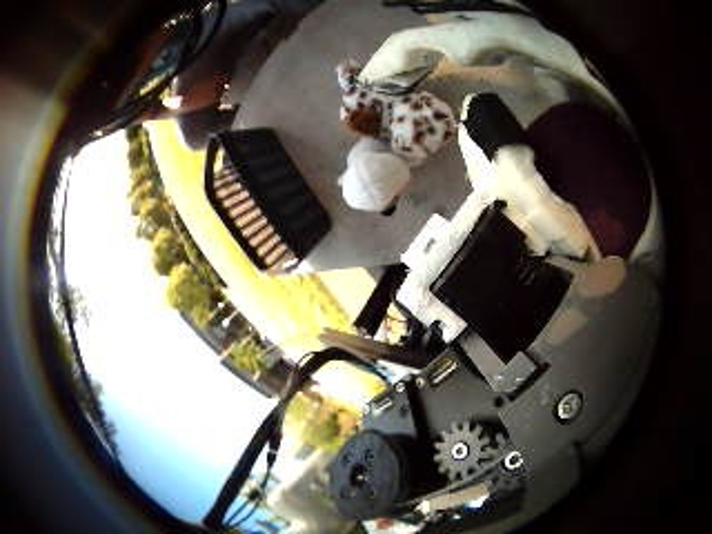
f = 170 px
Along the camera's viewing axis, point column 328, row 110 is 233 mm out.
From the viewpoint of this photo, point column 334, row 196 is 358 mm away.
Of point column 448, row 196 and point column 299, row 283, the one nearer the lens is point column 448, row 196.
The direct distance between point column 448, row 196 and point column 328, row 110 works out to 261 mm.
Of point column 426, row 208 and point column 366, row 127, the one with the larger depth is point column 426, row 208.
